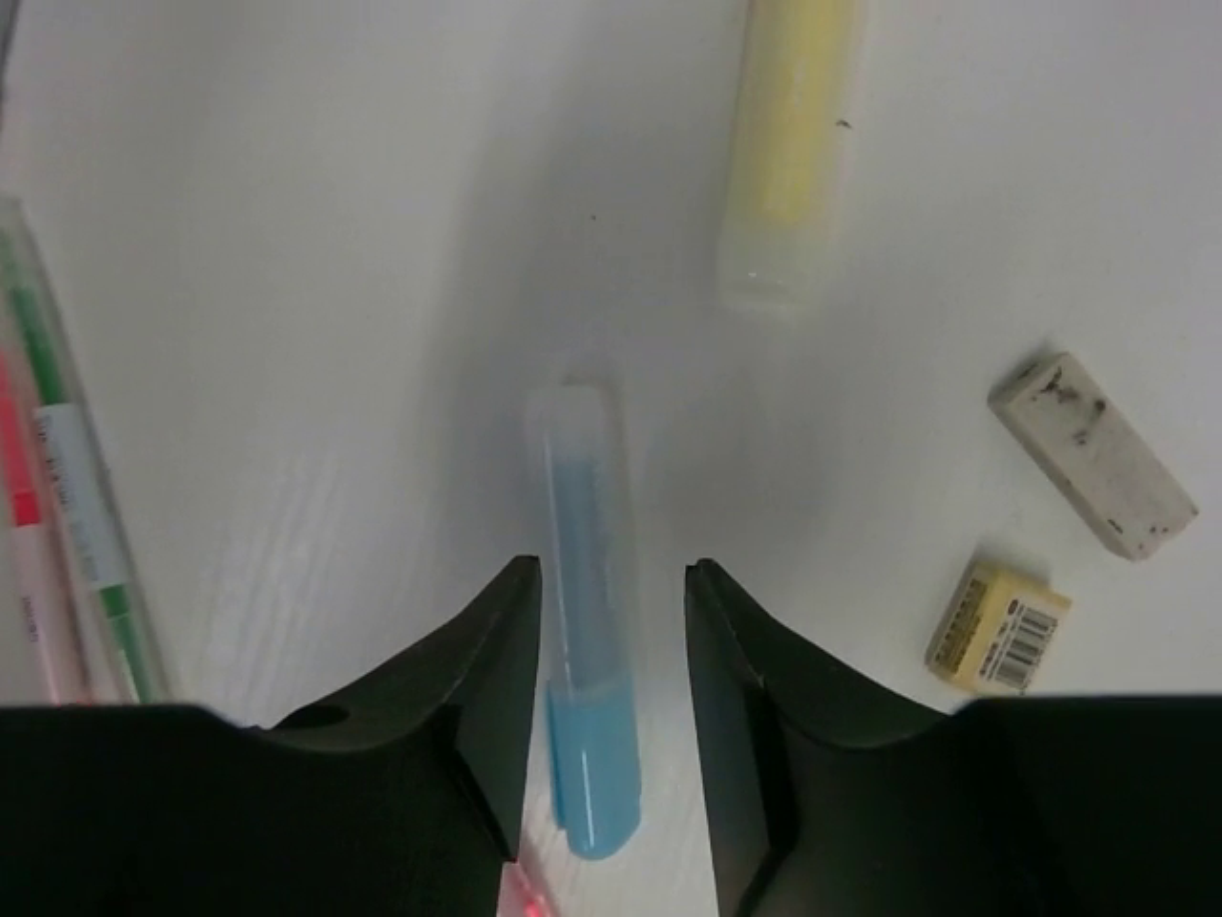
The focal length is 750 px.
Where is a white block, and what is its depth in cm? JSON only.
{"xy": [1054, 409], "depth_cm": 18.6}
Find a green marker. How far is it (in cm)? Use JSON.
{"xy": [62, 419], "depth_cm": 18.8}
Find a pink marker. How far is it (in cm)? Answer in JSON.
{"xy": [52, 631], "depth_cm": 19.6}
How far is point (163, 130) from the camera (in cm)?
18.8
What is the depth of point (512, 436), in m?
0.195
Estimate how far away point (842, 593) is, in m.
0.198
